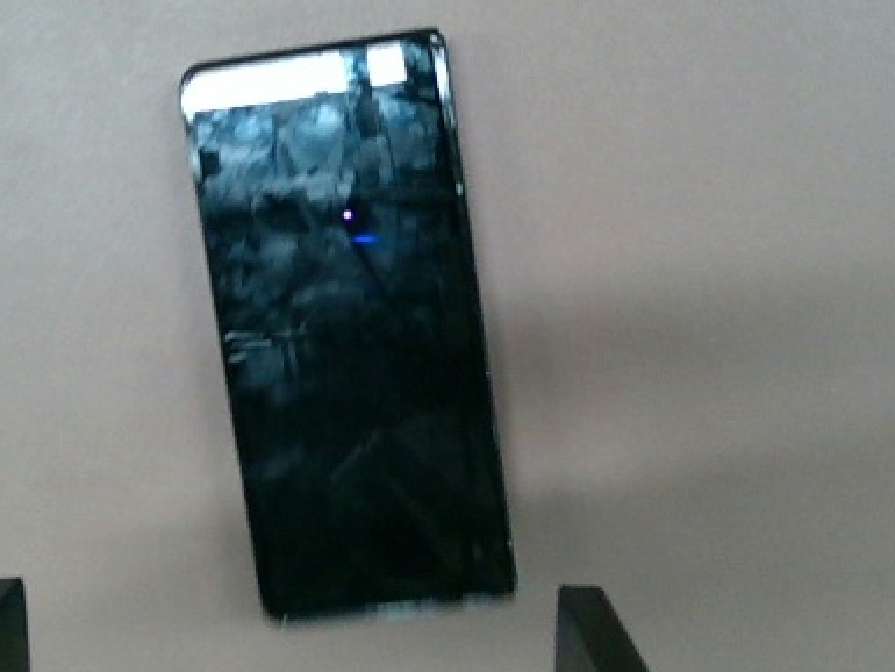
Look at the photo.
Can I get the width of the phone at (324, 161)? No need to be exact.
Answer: ~3in
